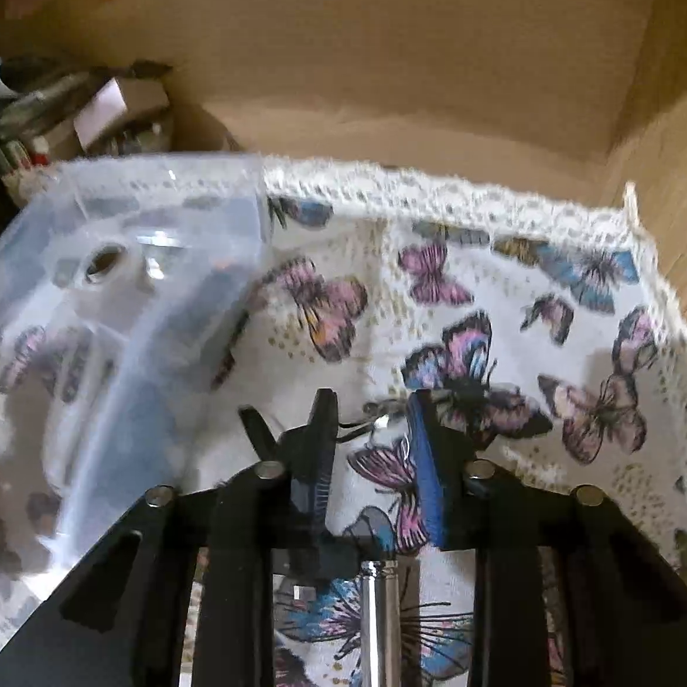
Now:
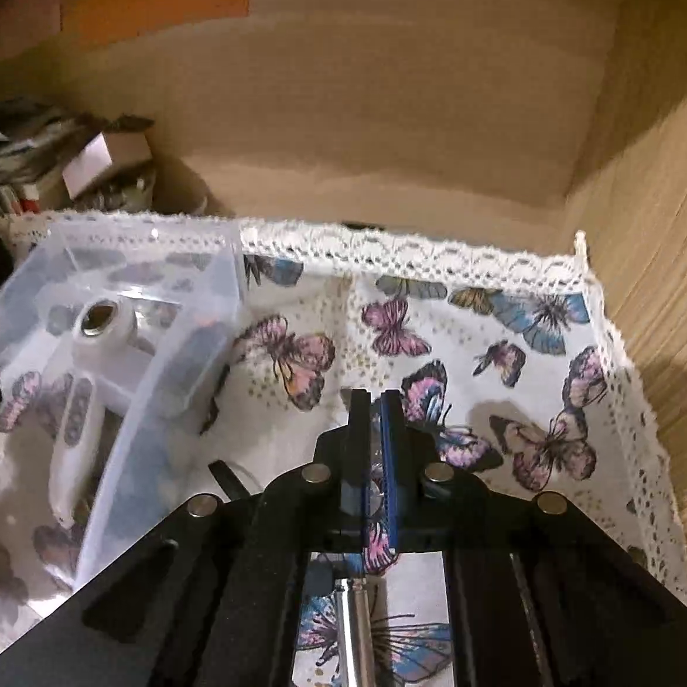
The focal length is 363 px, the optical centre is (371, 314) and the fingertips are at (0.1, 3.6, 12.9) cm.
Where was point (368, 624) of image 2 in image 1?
[397, 613]
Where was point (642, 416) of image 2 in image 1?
out of view
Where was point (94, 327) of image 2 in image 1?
[96, 272]
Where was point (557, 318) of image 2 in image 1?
[605, 275]
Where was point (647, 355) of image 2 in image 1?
out of view
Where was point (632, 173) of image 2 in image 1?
[681, 127]
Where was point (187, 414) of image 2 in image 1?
[198, 366]
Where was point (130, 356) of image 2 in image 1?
[136, 302]
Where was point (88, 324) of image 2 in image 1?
[92, 271]
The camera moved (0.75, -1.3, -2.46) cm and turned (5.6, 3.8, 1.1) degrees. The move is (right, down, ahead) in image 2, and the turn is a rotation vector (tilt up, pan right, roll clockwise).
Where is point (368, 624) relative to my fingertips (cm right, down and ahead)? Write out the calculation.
In image 1: (397, 613)
Lens distortion: too large to triangulate
Depth by eye ~ 12.0 cm
Right of the camera ~ -0.2 cm
Down from the camera ~ 14.2 cm
Offset = (right, down, depth) - fingertips = (-0.2, 14.2, 12.0) - (0.1, 3.6, 12.9) = (-0.3, 10.6, -0.9) cm
Between the fingers? no
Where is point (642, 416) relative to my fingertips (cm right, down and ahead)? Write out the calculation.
In image 1: out of view, so can't triangulate
Depth by eye ~ 17.2 cm
Right of the camera ~ 16.8 cm
Down from the camera ~ 6.4 cm
Offset = (right, down, depth) - fingertips = (16.8, 6.4, 17.2) - (0.1, 3.6, 12.9) = (16.7, 2.8, 4.3) cm
Between the fingers? no
